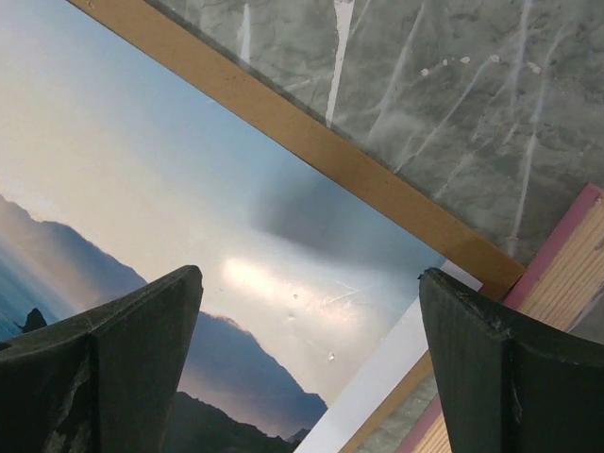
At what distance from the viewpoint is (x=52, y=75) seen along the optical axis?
0.21m

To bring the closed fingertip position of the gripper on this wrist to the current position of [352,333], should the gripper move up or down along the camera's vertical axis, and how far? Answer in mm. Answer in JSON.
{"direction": "down", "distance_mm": 28}

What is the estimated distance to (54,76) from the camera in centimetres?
20.6

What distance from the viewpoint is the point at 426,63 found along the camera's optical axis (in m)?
0.14

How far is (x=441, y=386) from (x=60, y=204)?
21.4 centimetres

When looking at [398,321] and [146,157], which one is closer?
[398,321]

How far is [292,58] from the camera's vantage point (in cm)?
15.4

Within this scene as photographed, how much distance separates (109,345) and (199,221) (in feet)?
0.35

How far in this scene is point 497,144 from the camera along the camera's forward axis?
132 mm

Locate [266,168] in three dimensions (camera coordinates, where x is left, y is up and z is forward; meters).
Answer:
(0.014, 0.024, 0.170)

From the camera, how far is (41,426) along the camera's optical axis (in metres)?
0.07

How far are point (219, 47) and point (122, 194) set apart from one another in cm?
9.0

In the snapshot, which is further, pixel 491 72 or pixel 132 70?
pixel 132 70

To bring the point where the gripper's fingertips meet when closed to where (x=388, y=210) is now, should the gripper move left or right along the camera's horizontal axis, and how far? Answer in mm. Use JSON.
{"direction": "right", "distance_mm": 29}

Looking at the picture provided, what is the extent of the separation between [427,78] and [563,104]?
43 millimetres

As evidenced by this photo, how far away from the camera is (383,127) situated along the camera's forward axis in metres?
0.15

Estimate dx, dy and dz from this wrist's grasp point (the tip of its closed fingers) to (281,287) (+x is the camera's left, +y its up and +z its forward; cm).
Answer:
(1.2, -0.9, 3.4)

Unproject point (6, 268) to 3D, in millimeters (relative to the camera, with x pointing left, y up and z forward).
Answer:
(186, -27, 268)

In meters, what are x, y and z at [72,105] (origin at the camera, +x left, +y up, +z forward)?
(0.112, 0.060, 0.206)

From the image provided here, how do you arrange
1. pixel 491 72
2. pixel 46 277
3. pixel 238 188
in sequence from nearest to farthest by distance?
pixel 491 72, pixel 238 188, pixel 46 277

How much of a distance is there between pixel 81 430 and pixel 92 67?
17.0cm

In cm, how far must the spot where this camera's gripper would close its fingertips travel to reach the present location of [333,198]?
3.3

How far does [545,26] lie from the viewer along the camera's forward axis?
11.8cm

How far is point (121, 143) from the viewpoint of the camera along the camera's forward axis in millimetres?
200

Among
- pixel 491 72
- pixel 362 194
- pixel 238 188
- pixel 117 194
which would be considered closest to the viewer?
pixel 491 72

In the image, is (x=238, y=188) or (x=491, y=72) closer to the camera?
(x=491, y=72)

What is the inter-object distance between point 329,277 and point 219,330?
0.07m
